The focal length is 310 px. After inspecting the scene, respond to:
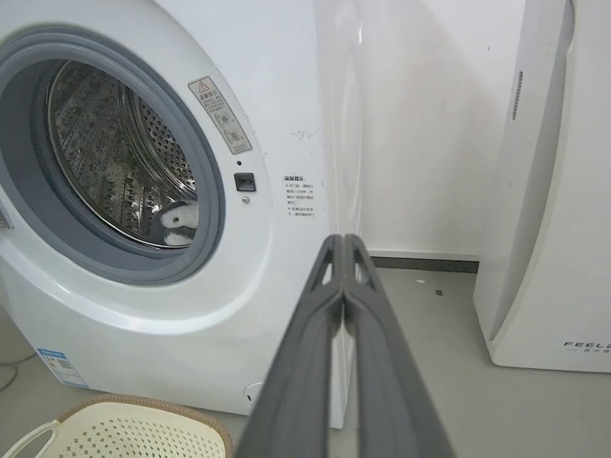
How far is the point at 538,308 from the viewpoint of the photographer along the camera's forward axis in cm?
50.8

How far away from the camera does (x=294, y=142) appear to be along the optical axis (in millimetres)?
308

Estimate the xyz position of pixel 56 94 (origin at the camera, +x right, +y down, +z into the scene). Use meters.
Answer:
(-0.368, -0.200, 0.487)

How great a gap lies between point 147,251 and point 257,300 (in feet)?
0.824

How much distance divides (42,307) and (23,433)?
304 millimetres

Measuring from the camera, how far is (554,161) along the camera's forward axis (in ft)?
1.381

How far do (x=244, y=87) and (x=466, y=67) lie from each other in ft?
2.034

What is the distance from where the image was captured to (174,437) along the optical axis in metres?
0.516

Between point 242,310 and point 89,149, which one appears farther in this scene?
point 89,149

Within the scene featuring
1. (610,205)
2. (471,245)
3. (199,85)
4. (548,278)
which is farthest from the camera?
(471,245)

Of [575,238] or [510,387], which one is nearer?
[575,238]

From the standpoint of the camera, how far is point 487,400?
1.871 ft

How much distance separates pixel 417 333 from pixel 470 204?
37.4 centimetres

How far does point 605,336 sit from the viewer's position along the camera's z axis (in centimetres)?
50.4

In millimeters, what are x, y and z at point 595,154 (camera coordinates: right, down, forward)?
(386, -100, 370)

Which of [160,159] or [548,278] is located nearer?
[548,278]

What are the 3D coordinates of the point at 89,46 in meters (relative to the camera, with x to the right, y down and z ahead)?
(-0.222, -0.188, 0.335)

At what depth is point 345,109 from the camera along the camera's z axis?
44.4 cm

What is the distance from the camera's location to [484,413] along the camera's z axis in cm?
55.1

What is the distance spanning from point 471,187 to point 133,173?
0.853 metres

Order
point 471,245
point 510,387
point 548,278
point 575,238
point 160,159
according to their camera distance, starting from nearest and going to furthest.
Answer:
1. point 575,238
2. point 548,278
3. point 510,387
4. point 160,159
5. point 471,245

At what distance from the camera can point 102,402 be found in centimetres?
51.8

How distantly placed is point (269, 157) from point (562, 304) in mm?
547
